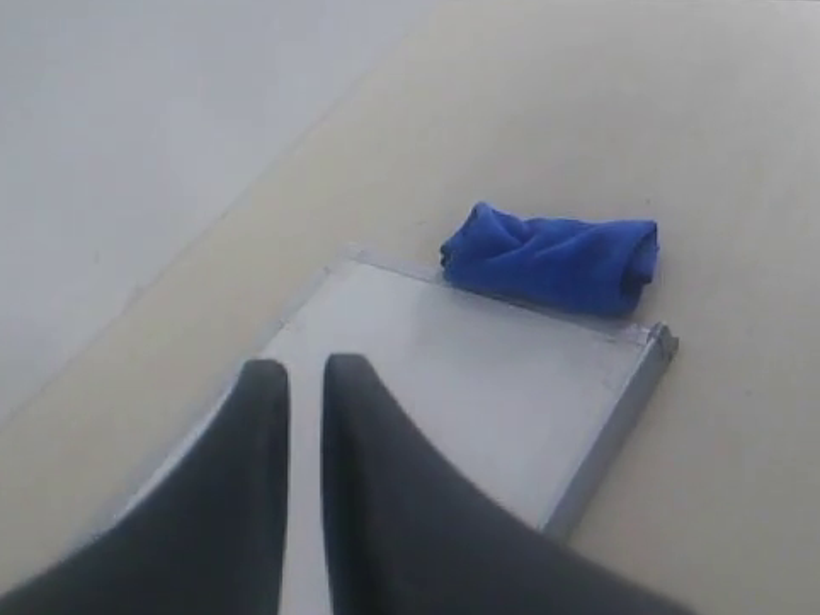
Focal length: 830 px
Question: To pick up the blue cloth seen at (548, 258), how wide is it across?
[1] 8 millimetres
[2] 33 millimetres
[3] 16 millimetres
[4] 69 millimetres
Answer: [4] 69 millimetres

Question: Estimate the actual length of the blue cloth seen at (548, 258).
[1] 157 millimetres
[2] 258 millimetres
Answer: [1] 157 millimetres

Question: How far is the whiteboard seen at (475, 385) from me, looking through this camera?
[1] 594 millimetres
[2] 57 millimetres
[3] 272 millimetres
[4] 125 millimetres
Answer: [1] 594 millimetres

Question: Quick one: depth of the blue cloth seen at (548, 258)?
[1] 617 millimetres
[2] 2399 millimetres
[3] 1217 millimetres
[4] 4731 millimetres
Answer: [1] 617 millimetres

